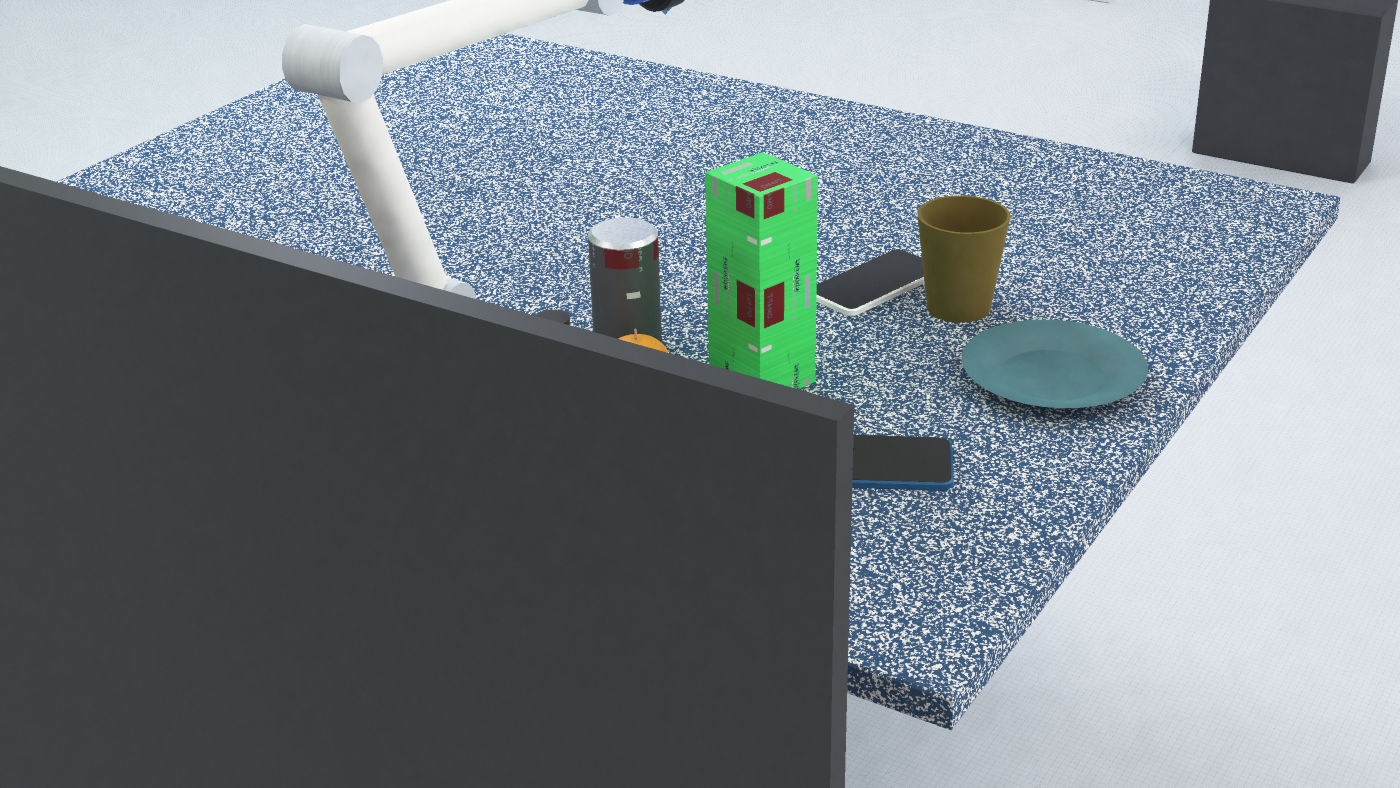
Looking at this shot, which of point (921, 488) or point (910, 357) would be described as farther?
point (910, 357)

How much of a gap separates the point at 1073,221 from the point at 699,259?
1.361ft

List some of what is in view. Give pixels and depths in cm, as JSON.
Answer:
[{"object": "cup", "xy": [961, 255], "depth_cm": 180.4}, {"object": "plate", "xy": [1054, 363], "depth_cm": 176.8}]

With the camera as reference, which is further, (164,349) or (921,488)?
(921,488)

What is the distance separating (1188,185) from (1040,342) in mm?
444

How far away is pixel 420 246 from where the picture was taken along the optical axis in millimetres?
1606

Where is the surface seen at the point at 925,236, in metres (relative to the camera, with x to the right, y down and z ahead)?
(0.218, -0.152, 1.819)

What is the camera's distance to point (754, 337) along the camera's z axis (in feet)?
5.53

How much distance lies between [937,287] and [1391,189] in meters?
2.37

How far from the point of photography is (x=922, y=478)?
1.59 metres

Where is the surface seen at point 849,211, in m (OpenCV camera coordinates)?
(0.165, -0.202, 2.085)

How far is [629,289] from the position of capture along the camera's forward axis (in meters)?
1.76

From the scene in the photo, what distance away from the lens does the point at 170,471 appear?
54.18 inches

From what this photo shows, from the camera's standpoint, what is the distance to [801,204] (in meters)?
1.65

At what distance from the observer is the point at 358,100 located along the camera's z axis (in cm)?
147.3

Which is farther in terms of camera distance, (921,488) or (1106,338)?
(1106,338)

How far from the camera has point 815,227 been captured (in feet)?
5.49

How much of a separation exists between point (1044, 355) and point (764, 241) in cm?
32.1
